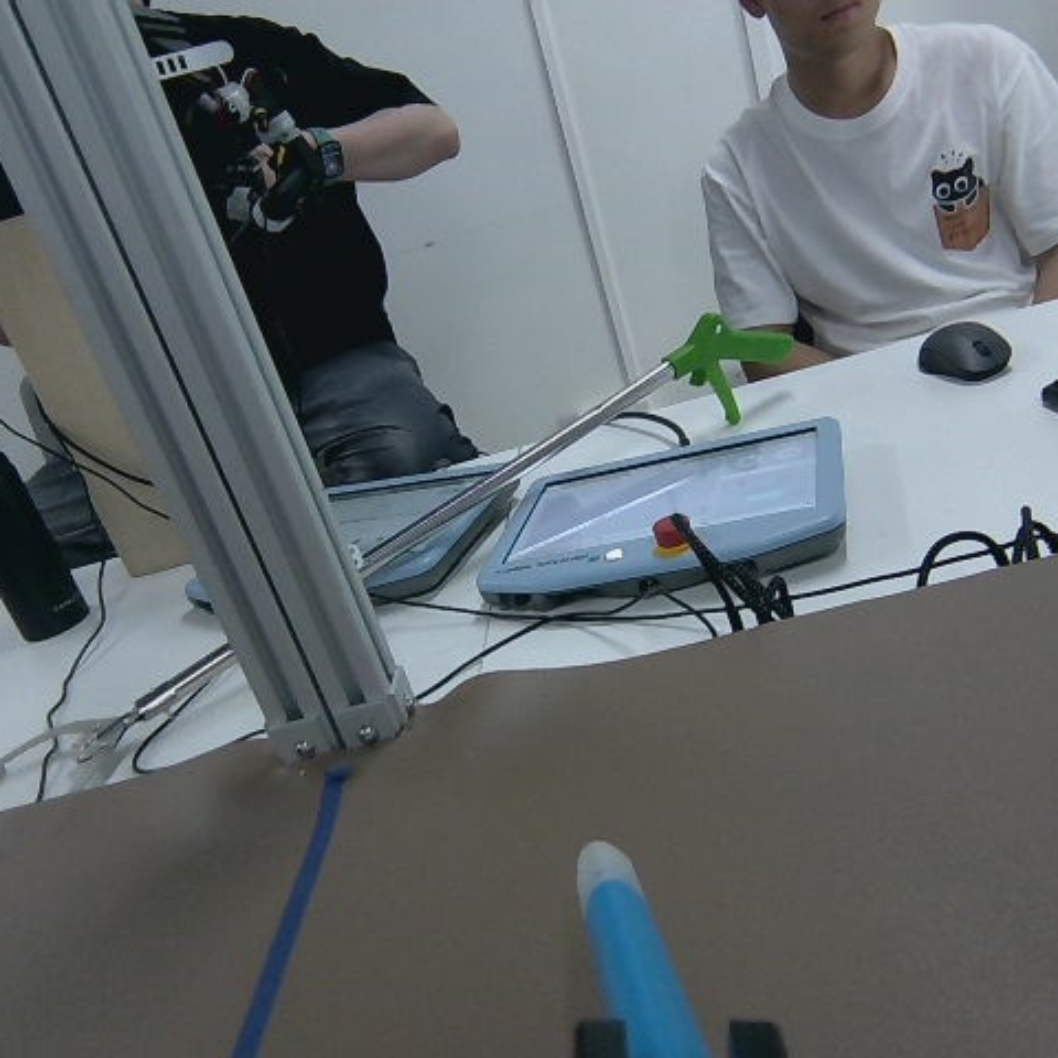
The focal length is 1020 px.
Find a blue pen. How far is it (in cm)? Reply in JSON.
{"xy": [644, 992], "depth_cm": 21.6}
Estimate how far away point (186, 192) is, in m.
0.412
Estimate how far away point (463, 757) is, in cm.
47.9
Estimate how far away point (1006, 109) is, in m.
1.283
